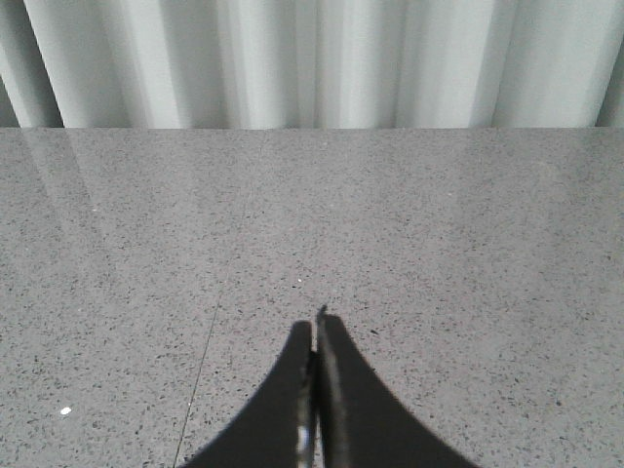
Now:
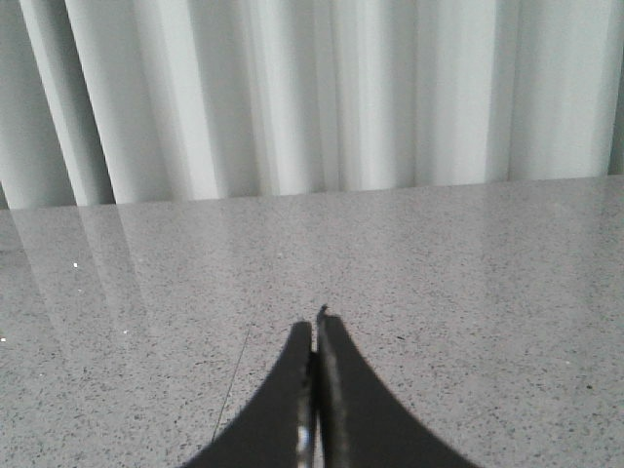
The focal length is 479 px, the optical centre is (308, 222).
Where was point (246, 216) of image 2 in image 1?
[212, 157]
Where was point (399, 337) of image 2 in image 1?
[372, 331]
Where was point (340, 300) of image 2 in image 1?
[313, 279]
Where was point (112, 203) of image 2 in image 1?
[60, 126]
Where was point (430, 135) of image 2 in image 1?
[417, 70]
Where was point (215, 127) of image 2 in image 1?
[176, 47]
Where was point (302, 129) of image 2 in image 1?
[277, 56]
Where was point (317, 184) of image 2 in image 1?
[290, 118]
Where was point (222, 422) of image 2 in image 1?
[186, 434]
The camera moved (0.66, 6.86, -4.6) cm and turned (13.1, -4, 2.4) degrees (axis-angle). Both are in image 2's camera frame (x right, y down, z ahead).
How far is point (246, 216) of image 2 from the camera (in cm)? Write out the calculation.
Match in image 1: (212, 157)
Lens distortion: small
With the camera's turn undone = (212, 157) rotated by (-13.1, 4, -2.4) degrees = (246, 270)
Disparity in y = 270 − 216 = 54 px
Pixels from centre = 270 − 222 = 48 px
Depth = (focal length × move down − pixels from centre × move ahead) / disparity = (479 × 6.86 − 48 × (-4.6)) / 54 = (3285.94 − (-220.8)) / 54 = 3506.74 / 54 = 64.9 cm
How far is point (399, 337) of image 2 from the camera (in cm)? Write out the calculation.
Match in image 1: (372, 331)
Lens distortion: small
With the camera's turn undone = (372, 331) rotated by (-13.1, 4, -2.4) degrees = (421, 453)
Disparity in y = 453 − 337 = 116 px
Pixels from centre = 453 − 222 = 231 px
Depth = (focal length × move down − pixels from centre × move ahead) / disparity = (479 × 6.86 − 231 × (-4.6)) / 116 = (3285.94 − (-1062.6)) / 116 = 4348.54 / 116 = 37.5 cm
